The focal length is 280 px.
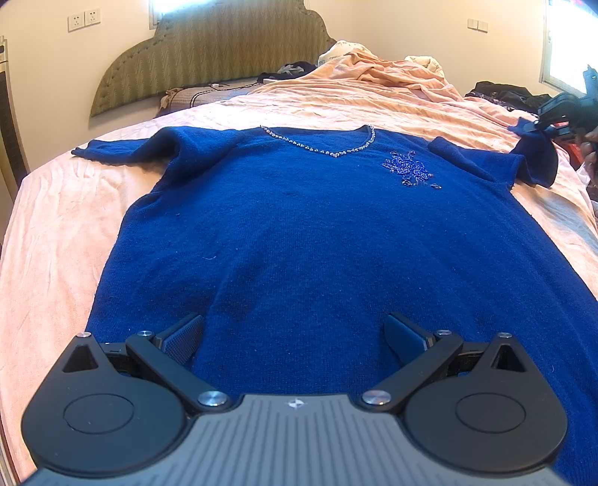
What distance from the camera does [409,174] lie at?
0.311 meters

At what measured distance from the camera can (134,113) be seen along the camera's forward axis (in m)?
1.161

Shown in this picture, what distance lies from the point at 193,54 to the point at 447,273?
1.634 meters

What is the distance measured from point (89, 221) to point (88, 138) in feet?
4.222

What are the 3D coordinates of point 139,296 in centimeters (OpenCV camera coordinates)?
(-9.8, 2.9, 15.7)

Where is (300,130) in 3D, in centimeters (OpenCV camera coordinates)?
(1.0, -18.6, 41.1)

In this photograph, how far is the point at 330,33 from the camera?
6.059ft

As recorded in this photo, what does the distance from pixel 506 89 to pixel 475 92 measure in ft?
0.576

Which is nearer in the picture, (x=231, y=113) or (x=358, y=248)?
(x=358, y=248)

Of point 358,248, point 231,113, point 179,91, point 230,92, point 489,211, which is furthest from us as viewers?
point 179,91

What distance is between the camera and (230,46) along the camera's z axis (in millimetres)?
1321

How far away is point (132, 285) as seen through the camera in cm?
16.2

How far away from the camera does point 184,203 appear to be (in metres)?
0.245

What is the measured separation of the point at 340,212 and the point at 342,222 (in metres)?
0.016

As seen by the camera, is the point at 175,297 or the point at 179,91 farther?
the point at 179,91

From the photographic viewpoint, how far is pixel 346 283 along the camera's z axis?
0.557 ft

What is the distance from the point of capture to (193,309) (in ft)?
0.496

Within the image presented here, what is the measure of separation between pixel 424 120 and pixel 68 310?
688 millimetres

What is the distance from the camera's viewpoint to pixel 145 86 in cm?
110.7

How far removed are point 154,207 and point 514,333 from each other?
0.990ft

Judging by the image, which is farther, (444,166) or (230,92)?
(230,92)

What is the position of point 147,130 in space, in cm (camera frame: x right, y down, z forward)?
(-29.9, -24.2, 47.6)

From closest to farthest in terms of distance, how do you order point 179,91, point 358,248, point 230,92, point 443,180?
1. point 358,248
2. point 443,180
3. point 230,92
4. point 179,91
